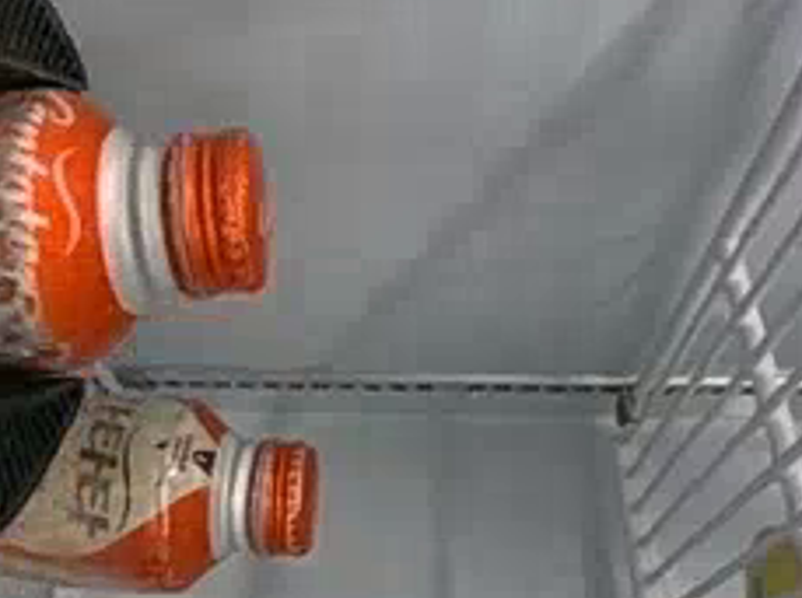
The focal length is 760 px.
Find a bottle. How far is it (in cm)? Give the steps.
Position in the image: (166, 494)
Opposite edges: (129, 590), (146, 399)
Size in pixels = sqrt((146 - 129)**2 + (590 - 399)**2) = 192 px
True size ~ 6.1 cm
Distance = focal length * true size / size in pixels = 760 * 6.1 / 192 = 24.1 cm
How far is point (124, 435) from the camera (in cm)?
24.8
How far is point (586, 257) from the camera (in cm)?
31.1
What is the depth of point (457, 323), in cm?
35.9
